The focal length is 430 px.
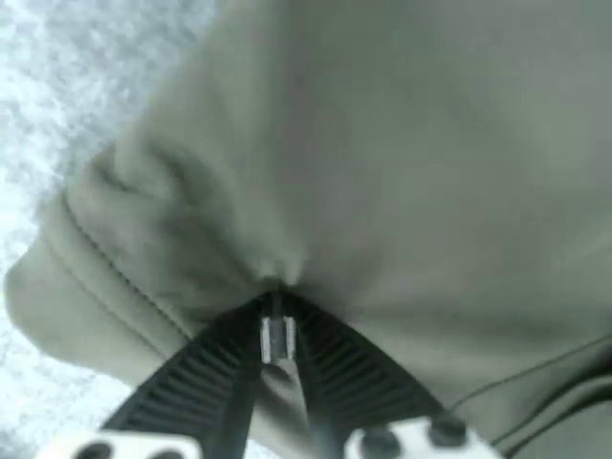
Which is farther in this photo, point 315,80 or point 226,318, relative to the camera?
point 226,318

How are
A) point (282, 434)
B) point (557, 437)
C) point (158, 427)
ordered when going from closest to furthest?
point (158, 427), point (282, 434), point (557, 437)

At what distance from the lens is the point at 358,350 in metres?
0.101

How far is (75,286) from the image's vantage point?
0.104 metres

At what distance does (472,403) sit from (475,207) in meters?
0.075

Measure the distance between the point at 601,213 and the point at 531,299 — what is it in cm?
3.0

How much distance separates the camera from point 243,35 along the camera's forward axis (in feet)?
0.274

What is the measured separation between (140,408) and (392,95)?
0.082 metres

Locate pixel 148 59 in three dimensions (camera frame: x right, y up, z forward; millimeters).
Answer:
(-33, 36, 91)

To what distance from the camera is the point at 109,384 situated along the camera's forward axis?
130mm

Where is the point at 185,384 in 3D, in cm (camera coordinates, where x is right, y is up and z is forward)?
(-2.5, -3.2, 9.1)

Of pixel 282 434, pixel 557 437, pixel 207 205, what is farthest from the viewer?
pixel 557 437

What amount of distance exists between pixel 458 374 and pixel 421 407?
2.28 inches

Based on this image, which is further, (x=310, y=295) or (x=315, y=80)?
(x=310, y=295)

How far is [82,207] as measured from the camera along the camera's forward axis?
0.097 m

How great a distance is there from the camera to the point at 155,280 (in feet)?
0.343

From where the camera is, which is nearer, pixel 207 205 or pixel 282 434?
pixel 207 205

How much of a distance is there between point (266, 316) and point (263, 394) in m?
0.028

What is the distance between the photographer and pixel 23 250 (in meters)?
0.108

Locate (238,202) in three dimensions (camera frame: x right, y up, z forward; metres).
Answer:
(-0.015, 0.007, 0.100)

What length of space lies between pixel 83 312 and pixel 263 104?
6.7cm

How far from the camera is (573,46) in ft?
0.302

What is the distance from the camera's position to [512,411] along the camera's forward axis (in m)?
0.150
